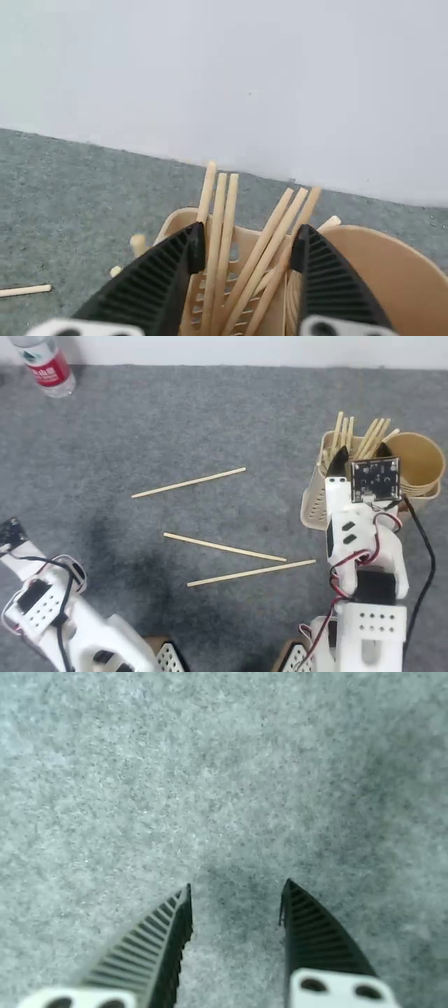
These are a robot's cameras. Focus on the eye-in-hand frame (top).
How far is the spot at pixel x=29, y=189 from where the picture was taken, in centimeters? 35.5 centimeters
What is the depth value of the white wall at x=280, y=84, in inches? 16.3 inches
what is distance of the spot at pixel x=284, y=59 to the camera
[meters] 0.394 meters
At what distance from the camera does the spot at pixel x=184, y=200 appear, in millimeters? 391 millimeters
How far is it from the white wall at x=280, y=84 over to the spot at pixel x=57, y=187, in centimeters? 30.0 centimeters
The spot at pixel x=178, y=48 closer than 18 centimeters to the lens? no
